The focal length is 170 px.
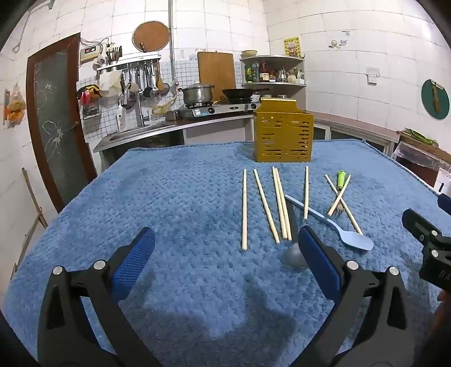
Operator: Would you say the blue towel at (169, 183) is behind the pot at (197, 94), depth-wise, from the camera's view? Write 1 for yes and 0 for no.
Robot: 0
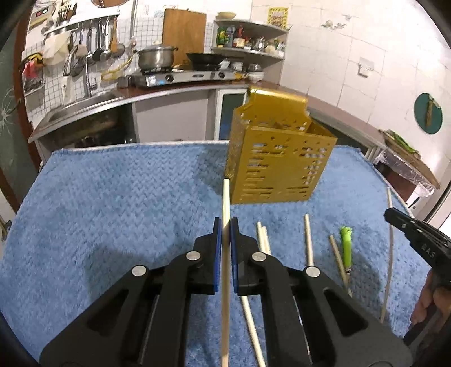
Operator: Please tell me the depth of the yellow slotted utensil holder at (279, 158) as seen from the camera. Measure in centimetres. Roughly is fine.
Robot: 23 centimeters from the camera.
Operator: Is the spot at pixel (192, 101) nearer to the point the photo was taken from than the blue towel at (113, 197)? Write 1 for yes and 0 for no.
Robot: 0
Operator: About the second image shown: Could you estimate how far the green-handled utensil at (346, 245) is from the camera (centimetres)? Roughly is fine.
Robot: I'd say 22 centimeters.
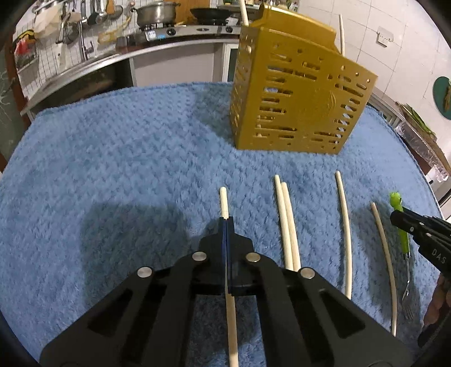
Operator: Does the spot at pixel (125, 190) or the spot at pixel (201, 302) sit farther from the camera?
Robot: The spot at pixel (125, 190), it's more distant.
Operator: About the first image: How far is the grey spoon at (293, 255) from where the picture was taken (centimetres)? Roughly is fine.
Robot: Approximately 17 centimeters.
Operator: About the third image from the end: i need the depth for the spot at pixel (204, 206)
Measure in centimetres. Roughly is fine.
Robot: It's roughly 29 centimeters from the lens.
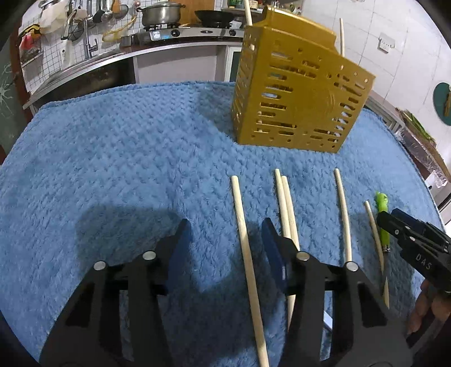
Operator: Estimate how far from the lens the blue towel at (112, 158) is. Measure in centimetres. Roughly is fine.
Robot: 16 centimeters, roughly.
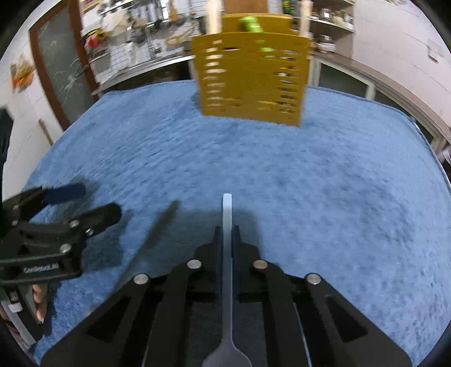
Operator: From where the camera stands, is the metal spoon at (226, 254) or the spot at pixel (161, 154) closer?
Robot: The nearer one is the metal spoon at (226, 254).
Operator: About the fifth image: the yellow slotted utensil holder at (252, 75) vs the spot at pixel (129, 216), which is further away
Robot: The yellow slotted utensil holder at (252, 75) is more distant.
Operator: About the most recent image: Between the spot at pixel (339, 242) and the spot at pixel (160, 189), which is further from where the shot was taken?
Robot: I think the spot at pixel (160, 189).
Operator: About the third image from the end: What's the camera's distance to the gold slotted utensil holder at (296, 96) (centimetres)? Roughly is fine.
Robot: I'd estimate 14 centimeters.
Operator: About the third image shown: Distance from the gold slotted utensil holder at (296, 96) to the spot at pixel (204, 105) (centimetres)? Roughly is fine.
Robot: That's roughly 14 centimeters.
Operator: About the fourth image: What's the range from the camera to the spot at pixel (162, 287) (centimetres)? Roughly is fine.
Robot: I'd estimate 6 centimeters.
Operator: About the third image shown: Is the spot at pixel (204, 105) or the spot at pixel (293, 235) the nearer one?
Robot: The spot at pixel (293, 235) sits closer.
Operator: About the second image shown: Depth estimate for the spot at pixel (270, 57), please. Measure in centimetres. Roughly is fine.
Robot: Estimated at 148 centimeters.
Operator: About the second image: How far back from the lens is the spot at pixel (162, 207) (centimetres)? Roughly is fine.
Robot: I'd estimate 25 centimeters.
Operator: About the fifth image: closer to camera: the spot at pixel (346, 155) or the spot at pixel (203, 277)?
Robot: The spot at pixel (203, 277) sits closer.
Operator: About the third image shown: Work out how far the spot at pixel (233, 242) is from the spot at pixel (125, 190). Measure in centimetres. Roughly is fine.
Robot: ~11 centimeters
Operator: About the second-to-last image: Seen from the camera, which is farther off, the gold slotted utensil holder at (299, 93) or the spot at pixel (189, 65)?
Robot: The spot at pixel (189, 65) is further away.
